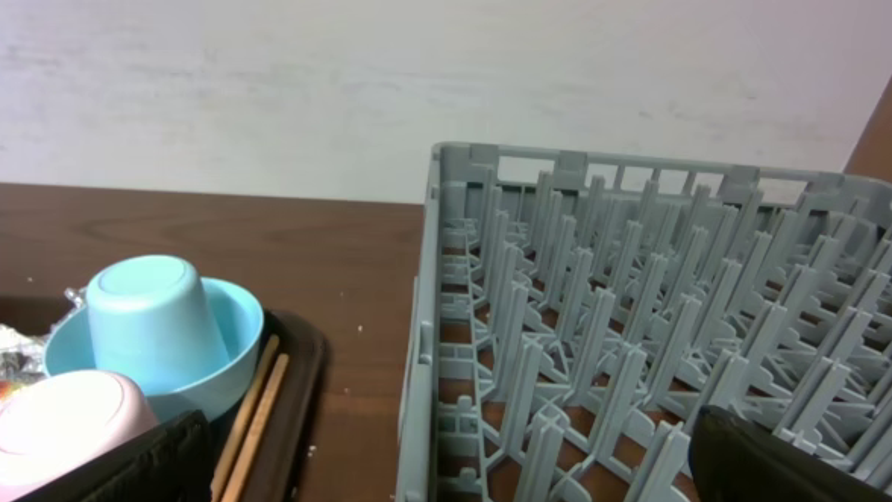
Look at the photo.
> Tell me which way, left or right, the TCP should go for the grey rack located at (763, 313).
right
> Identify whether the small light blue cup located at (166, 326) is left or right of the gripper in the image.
left
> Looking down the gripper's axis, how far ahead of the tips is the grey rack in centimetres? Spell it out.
twenty centimetres
